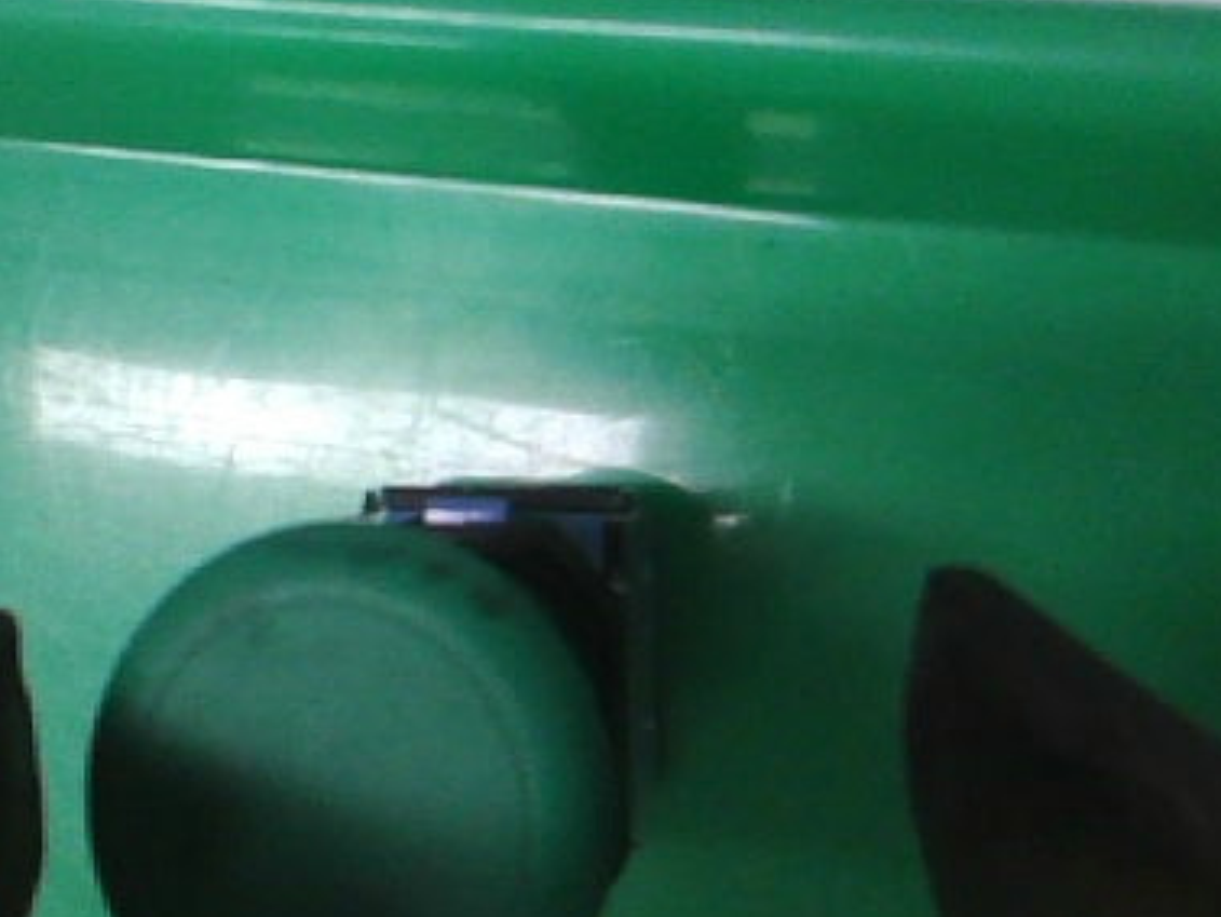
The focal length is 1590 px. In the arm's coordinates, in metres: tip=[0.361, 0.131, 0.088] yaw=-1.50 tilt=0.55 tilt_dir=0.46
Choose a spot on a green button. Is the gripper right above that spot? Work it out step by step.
Green button: pixel (357, 798)
Where the gripper would land: (493, 714)
Gap right in the picture ≈ -0.007 m
Gap up in the picture ≈ -0.004 m
Picture right, in the arm's axes = (cos(yaw), sin(yaw)) = (cos(-1.50), sin(-1.50)) = (0.071, -0.997)
Picture up, in the arm's axes = (-sin(yaw), cos(yaw)) = (0.997, 0.071)
Move = gap right * picture right + gap up * picture up = -0.007 * (0.071, -0.997) + (-0.004) * (0.997, 0.071) = (-0.004, 0.007) m
Goal = tip + move = (0.361, 0.131) + (-0.004, 0.007) = (0.357, 0.138) m
Distance to move = sqrt((-0.004)^2 + 0.007^2) = 0.008 m
Lined up (within 0.02 m)? 0.008 < 0.02, so yes
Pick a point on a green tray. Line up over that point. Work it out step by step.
Green tray: pixel (69, 264)
Where the gripper would land: (493, 714)
Gap right in the picture ≈ -0.070 m
Gap up in the picture ≈ 0.047 m
Picture right, in the arm's axes = (cos(yaw), sin(yaw)) = (cos(-1.50), sin(-1.50)) = (0.071, -0.997)
Picture up, in the arm's axes = (-sin(yaw), cos(yaw)) = (0.997, 0.071)
Move = gap right * picture right + gap up * picture up = -0.070 * (0.071, -0.997) + 0.047 * (0.997, 0.071) = (0.042, 0.073) m
Goal = tip + move = (0.361, 0.131) + (0.042, 0.073) = (0.403, 0.204) m
Distance to move = sqrt(0.042^2 + 0.073^2) = 0.084 m
Already lined up (within 0.02 m)? 0.084 >= 0.02, so no
